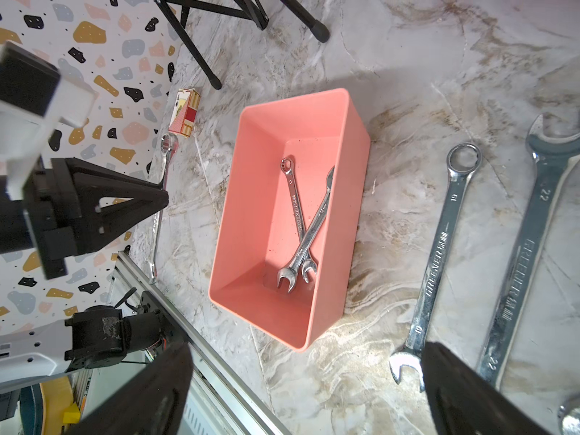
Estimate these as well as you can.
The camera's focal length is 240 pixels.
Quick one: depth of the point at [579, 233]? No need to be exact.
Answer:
17 cm
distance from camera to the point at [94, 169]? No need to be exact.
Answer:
22 cm
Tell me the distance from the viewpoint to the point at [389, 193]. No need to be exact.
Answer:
27 cm
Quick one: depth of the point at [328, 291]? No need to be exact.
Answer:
24 cm
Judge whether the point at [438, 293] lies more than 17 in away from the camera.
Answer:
no
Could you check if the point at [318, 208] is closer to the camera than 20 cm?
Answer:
no
